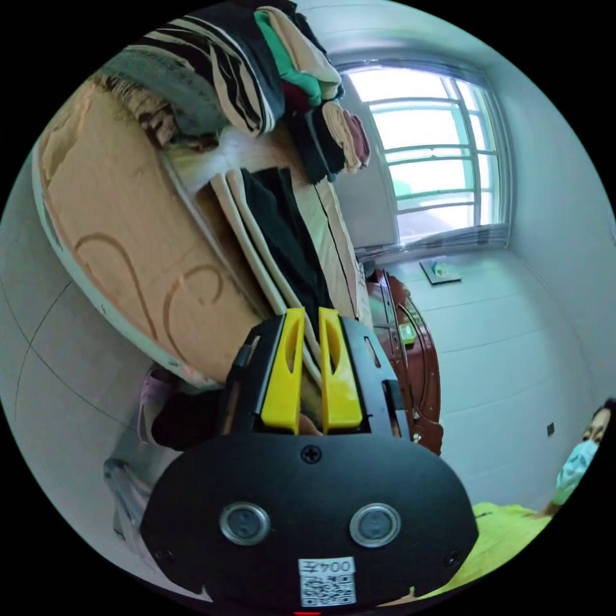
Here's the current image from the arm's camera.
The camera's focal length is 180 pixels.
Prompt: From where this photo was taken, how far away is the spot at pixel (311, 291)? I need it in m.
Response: ~0.473 metres

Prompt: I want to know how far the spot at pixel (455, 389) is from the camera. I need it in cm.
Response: ~148.5 centimetres

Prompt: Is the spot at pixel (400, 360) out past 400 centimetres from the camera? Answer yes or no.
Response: No

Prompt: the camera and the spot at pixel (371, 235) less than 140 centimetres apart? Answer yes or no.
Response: No

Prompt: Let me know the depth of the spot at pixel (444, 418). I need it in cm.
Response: ~135.6 centimetres

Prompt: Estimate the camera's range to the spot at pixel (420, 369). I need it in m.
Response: ~1.751 metres

